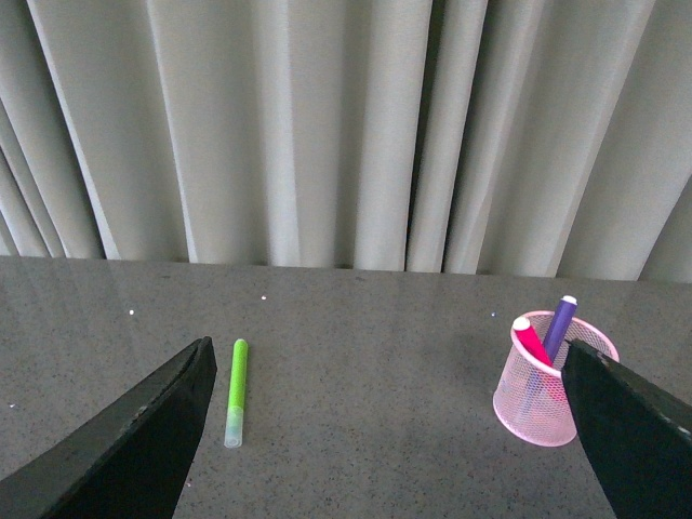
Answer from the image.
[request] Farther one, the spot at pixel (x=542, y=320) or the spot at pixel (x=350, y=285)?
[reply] the spot at pixel (x=350, y=285)
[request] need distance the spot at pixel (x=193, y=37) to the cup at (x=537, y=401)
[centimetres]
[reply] 52.9 centimeters
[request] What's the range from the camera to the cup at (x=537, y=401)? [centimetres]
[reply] 38.2 centimeters
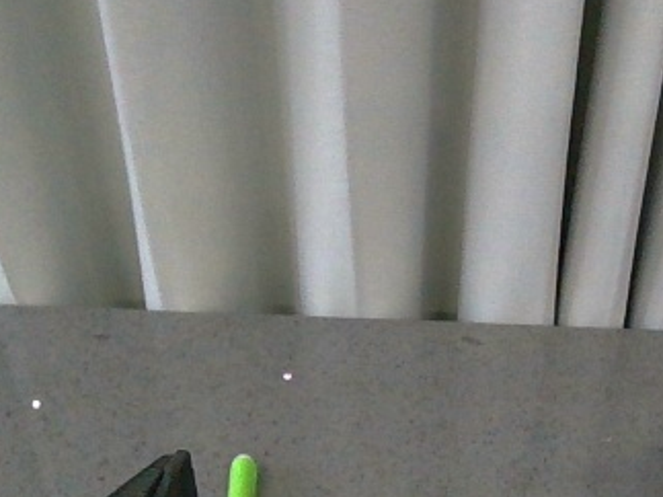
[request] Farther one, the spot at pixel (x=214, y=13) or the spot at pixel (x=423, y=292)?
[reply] the spot at pixel (x=423, y=292)
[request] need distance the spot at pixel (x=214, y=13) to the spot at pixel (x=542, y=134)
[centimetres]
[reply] 23.9 centimeters
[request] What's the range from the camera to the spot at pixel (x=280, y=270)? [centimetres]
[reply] 69.4 centimeters
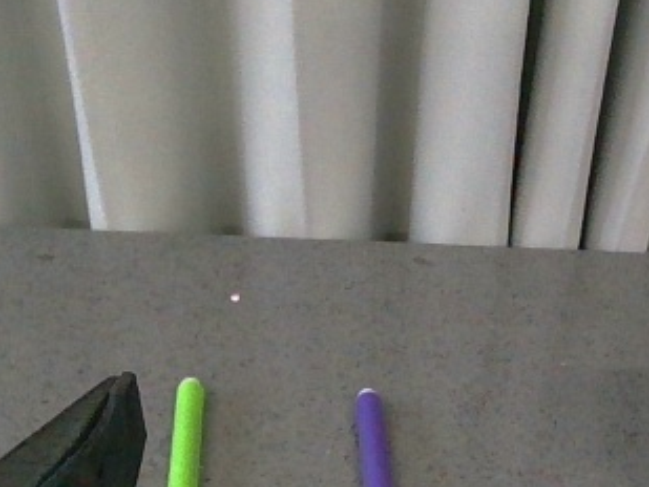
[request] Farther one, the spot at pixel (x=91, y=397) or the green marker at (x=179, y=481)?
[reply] the green marker at (x=179, y=481)
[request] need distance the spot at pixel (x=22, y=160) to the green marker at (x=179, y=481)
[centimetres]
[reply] 34.2 centimeters
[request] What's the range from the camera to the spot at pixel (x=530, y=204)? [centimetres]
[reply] 64.4 centimeters
